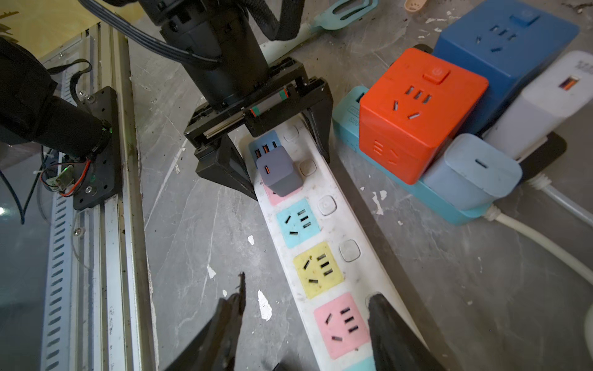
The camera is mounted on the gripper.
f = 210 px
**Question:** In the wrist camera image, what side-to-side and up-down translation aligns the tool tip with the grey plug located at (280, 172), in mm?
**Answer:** left: 19 / up: 19

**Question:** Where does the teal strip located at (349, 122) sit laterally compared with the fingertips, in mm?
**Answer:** right: 48

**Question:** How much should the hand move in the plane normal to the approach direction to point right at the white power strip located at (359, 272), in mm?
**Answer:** right: 46 / down: 46

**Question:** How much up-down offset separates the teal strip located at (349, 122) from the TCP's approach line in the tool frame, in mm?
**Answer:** up: 47

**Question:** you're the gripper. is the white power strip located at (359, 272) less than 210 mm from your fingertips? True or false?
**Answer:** True.

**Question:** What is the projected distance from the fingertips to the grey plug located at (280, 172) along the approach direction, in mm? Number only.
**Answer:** 99

